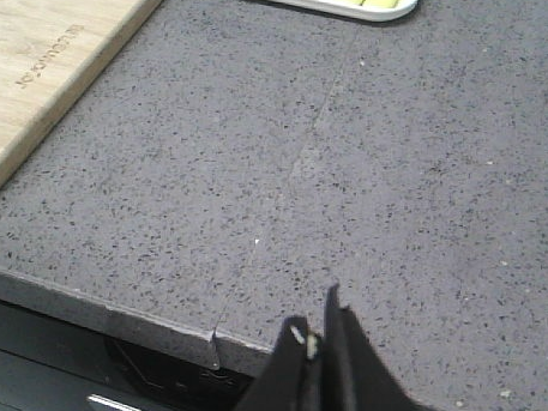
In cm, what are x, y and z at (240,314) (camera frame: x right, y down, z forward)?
(-1.7, 5.5, 29.8)

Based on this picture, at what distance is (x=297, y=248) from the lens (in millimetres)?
321

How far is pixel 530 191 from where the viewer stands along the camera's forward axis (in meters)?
0.342

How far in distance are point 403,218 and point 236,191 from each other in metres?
0.098

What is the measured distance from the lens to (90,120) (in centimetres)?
39.0

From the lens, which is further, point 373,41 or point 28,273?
point 373,41

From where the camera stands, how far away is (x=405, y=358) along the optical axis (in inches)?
11.03

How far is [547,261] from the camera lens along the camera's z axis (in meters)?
0.312

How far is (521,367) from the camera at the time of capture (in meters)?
0.276

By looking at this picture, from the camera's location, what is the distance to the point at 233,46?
0.431 meters

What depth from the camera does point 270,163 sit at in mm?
359

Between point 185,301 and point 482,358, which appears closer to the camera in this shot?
point 482,358

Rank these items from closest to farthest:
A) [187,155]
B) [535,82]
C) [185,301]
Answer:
[185,301]
[187,155]
[535,82]

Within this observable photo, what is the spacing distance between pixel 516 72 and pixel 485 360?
8.82 inches

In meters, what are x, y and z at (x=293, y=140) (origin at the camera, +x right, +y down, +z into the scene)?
(0.012, -0.041, 0.371)

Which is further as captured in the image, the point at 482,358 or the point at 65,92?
the point at 65,92

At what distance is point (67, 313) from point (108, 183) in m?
0.077

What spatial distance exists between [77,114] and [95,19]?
0.084m

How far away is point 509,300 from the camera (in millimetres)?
298

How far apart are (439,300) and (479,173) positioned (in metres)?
0.094

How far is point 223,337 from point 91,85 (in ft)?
0.697

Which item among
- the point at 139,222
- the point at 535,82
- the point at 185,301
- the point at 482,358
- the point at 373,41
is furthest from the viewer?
the point at 373,41

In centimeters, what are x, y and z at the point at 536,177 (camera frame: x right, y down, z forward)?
(15.8, -1.7, 34.8)
